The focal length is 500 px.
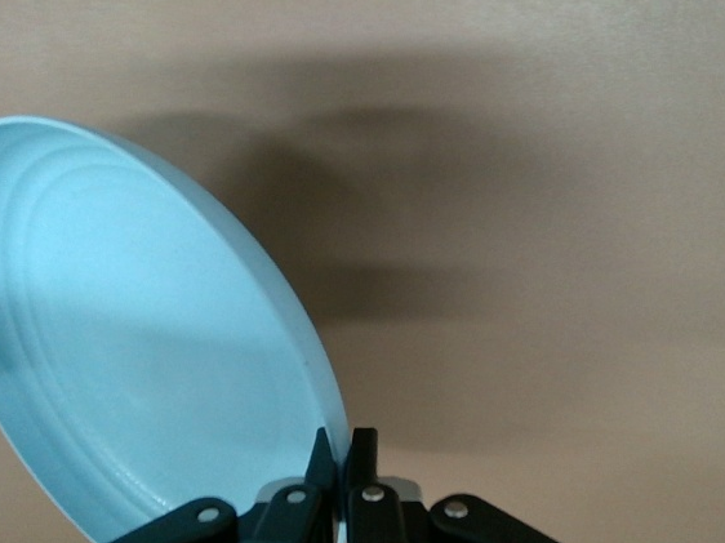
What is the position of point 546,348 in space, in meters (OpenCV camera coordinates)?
(0.100, 0.042, 0.268)

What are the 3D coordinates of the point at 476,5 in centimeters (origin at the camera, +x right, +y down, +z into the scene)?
(4.9, -11.4, 21.0)

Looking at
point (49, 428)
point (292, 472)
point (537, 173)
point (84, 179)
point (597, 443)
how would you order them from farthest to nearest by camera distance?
point (597, 443) > point (537, 173) > point (49, 428) > point (292, 472) > point (84, 179)

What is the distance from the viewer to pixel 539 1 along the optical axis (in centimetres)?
20.5

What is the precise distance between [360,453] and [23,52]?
0.26 metres

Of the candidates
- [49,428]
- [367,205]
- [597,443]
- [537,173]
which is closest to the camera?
[49,428]

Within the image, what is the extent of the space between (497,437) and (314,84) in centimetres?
22.4

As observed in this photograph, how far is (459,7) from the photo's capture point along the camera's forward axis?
0.694ft

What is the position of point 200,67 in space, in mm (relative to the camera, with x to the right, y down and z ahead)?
(-78, -98, 243)

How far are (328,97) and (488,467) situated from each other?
0.775ft

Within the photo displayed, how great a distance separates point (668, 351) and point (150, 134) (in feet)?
0.97

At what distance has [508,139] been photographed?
0.23 meters

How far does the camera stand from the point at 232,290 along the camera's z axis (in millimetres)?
153

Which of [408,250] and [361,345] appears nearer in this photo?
[408,250]

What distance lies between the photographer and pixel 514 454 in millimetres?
300

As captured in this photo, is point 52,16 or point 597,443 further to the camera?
point 597,443

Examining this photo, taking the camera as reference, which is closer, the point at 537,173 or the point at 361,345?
the point at 537,173

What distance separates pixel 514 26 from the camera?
0.690ft

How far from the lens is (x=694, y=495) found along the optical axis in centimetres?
28.9

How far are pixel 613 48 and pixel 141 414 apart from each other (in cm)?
24.3

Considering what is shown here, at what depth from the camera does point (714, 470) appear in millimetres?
279

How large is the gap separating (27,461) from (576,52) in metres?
0.28

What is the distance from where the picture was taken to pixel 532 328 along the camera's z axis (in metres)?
0.27
